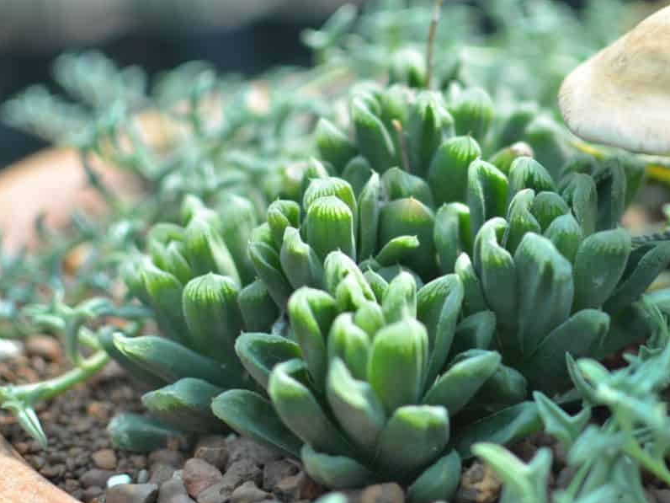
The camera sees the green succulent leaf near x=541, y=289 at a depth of 10.4 inches.
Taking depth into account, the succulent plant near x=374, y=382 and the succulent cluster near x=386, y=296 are 0.6 inches apart.
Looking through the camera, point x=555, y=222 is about 10.5 inches away.
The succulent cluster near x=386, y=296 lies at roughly 10.1 inches from the camera.
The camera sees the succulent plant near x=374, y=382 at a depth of 9.8 inches.
